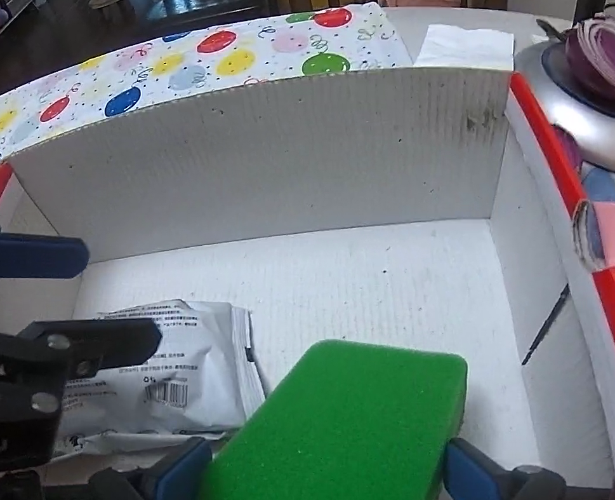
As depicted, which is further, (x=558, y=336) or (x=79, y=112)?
(x=79, y=112)

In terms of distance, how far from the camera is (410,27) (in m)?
0.455

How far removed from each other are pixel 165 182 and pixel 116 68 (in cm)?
34.1

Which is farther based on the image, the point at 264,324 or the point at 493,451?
the point at 264,324

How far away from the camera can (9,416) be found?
0.300 ft

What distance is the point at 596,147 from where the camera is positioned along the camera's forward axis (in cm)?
30.1

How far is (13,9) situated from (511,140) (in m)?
4.516

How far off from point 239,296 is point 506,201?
16.1 centimetres

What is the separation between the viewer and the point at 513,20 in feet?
1.493

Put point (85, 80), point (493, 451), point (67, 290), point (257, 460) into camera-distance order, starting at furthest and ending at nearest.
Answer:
point (85, 80)
point (67, 290)
point (493, 451)
point (257, 460)

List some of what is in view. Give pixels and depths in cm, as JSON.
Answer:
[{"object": "green sponge", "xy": [340, 449], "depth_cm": 12.7}, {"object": "box", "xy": [264, 157], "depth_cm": 25.2}, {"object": "cut purple onion", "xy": [613, 55], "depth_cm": 27.8}]

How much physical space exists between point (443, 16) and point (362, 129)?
0.330 metres

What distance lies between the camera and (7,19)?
10.086 ft

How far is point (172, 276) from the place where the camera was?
29.4 cm

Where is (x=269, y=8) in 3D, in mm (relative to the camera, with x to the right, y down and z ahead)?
(-130, -800, 1414)

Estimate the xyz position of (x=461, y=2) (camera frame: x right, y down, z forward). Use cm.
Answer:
(30.3, -52.4, 84.9)

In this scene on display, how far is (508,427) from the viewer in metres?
0.206

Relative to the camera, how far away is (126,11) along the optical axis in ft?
9.073
